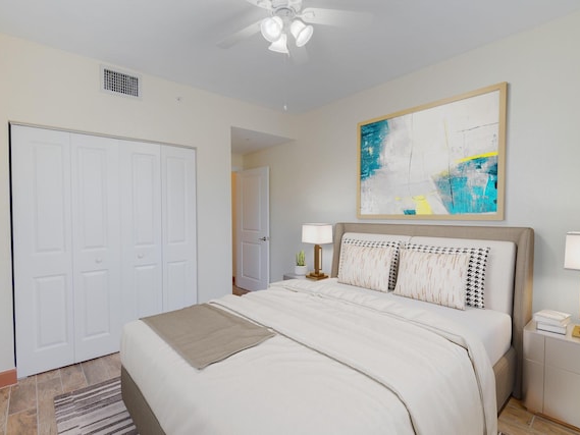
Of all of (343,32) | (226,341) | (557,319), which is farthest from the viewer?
(343,32)

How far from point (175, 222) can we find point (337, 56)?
7.51 feet

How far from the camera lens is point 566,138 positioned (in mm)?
2111

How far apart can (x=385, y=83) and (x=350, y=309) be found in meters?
2.41

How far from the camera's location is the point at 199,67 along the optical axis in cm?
284

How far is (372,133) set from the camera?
3.26 meters

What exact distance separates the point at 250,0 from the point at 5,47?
2077 millimetres

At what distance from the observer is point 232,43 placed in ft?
6.36

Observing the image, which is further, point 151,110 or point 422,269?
point 151,110

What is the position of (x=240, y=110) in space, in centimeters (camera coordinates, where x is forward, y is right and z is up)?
(368, -62, 132)

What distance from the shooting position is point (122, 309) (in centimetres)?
291

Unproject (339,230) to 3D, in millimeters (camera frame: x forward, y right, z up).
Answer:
(3481, 582, -155)

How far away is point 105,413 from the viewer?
198 cm

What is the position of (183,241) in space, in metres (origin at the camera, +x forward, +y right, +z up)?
(3.28, -1.17, -0.27)

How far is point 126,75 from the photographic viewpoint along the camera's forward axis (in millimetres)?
2849

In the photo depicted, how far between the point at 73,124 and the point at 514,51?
3653 millimetres

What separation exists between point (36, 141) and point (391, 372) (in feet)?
10.1

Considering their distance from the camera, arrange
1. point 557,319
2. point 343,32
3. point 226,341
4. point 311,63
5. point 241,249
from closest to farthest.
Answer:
point 226,341 < point 557,319 < point 343,32 < point 311,63 < point 241,249

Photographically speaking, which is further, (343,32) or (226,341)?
(343,32)

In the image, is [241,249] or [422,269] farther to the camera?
[241,249]

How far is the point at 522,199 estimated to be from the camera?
2.30 m

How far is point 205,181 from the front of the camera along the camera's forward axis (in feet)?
11.2

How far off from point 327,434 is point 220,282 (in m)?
2.82
